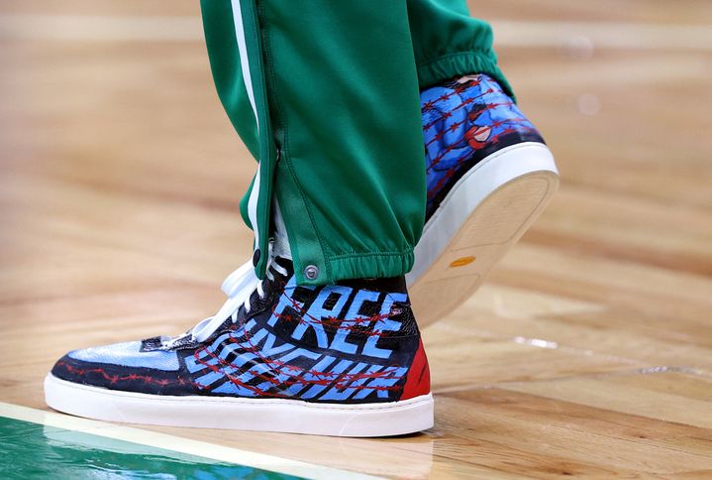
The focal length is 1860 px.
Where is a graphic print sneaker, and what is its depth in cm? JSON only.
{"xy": [267, 365], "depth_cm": 161.3}
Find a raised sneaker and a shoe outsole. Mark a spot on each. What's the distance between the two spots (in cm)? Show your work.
Raised sneaker: pixel (473, 189), depth ≈ 169.4 cm
Shoe outsole: pixel (241, 413), depth ≈ 160.5 cm
Offset in the image plane ≈ 28.4 cm
Depth offset = 169.4 − 160.5 = 8.9 cm
Total distance = √(offset in the image plane² + depth offset²) = √(28.4² + 8.9²) = 29.8 cm
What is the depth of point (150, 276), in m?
2.214
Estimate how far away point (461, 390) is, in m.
1.778
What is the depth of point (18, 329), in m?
1.936
